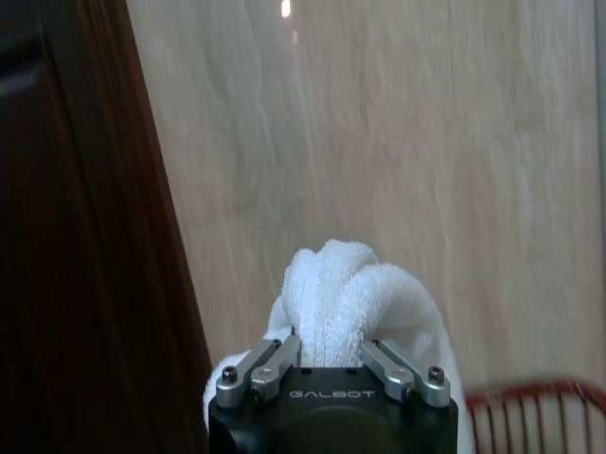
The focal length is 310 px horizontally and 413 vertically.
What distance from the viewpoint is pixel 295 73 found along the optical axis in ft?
1.155

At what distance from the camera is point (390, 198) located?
35.9cm

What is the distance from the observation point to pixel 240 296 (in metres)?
0.388

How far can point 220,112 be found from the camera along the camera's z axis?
36.4cm

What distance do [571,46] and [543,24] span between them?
0.037 meters

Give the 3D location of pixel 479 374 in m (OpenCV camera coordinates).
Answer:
(0.210, 0.133, 0.371)

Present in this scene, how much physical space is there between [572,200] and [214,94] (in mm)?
428

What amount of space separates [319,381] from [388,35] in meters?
0.305

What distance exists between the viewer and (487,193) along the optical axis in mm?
354

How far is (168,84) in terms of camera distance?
36.4 centimetres

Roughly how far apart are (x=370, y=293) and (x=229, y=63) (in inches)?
10.93

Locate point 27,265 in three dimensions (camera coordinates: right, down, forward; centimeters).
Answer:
(-40.9, 4.1, 44.5)

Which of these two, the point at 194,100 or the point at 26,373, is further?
the point at 26,373

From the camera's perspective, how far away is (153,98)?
0.367m

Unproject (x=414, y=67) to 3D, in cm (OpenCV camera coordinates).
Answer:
(12.0, -13.5, 34.3)

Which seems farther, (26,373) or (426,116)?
(26,373)

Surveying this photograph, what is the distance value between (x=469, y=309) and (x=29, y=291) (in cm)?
61.3

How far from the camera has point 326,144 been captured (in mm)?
362

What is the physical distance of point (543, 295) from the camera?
0.366 meters

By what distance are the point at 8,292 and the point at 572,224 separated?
78.2 cm

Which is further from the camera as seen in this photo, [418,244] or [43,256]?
[43,256]
